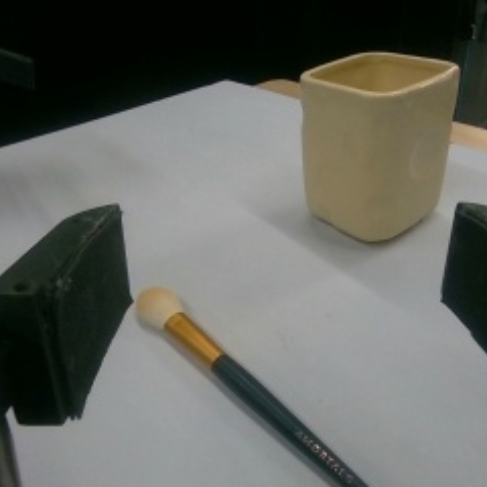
**Question:** After a horizontal flip of this frame, like a selfie preview, where would the cream square cup appear: right or left?
**Answer:** left

**Question:** Which side edge of the image is the cream square cup not close to, left or right?
**Answer:** left

